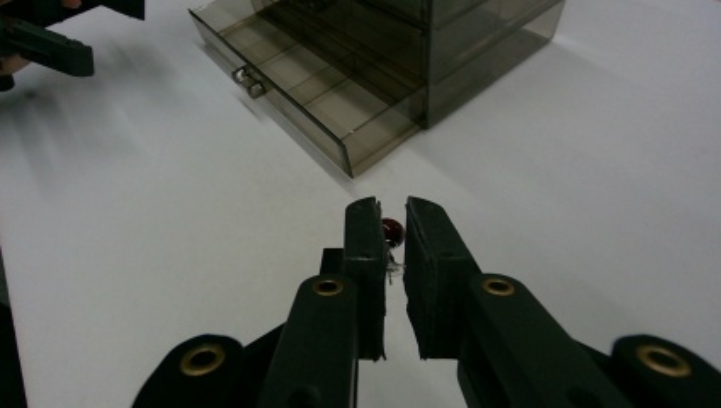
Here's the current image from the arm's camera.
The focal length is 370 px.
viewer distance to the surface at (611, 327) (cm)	16.1
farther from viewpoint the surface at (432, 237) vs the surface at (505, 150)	surface at (505, 150)
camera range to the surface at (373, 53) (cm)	24.1
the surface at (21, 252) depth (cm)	23.0
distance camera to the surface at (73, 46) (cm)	23.2
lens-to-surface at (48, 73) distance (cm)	35.4
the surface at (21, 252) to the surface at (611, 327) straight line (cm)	33.1
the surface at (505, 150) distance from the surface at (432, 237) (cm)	16.6
